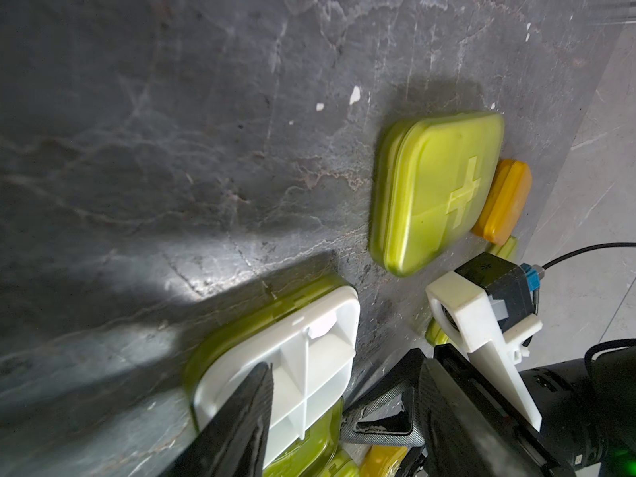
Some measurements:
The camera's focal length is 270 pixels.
Input: If the open pillbox seen at [295, 363] were nudged slightly rightward in the image, would it get farther sideways from the orange pillbox seen at [501, 202]?
Output: no
Input: Trimming the picture strip by strip from its bottom, does the open pillbox seen at [295, 363] survive longer than the orange pillbox seen at [501, 202]?
Output: no
Input: If a depth cutoff kept only the closer of the orange pillbox seen at [501, 202] and the open pillbox seen at [295, 363], would the orange pillbox seen at [501, 202] be kept?
Output: no
Input: Should the photographer's focus distance for the open pillbox seen at [295, 363] be set nearer or farther compared with that for the orange pillbox seen at [501, 202]?
Output: nearer
Input: Drawing a vertical line through the orange pillbox seen at [501, 202], how many of the open pillbox seen at [295, 363] and the orange pillbox seen at [501, 202] lie strictly to its left in the picture: none or one?
Output: one
